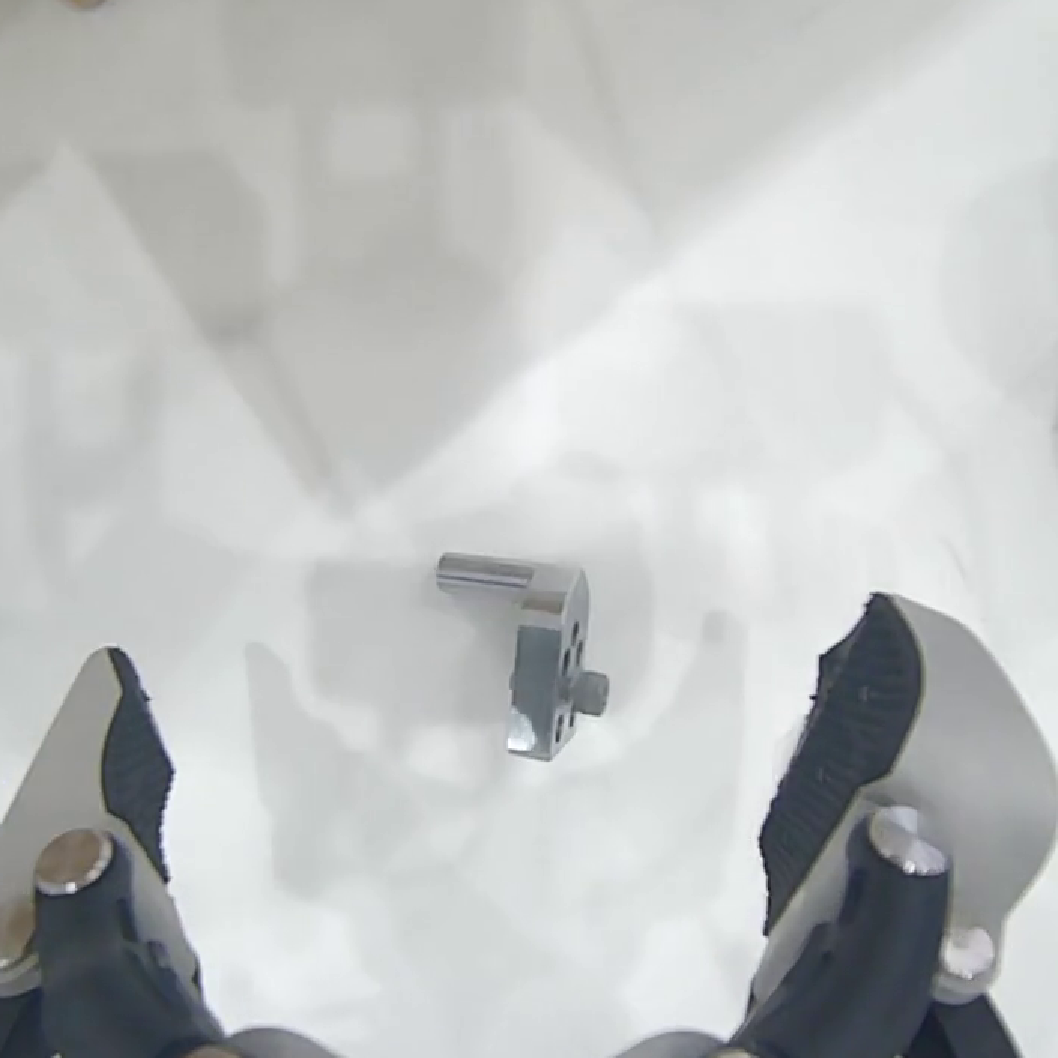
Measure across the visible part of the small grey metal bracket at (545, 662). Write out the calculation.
Physical size ≈ 4.4 cm
Opposite edges: (501, 557), (573, 727)
Size in the image = √((573 - 501)² + (727 - 557)²) = 185 px
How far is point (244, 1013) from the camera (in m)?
0.203
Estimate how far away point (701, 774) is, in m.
0.180
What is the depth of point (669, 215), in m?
0.158
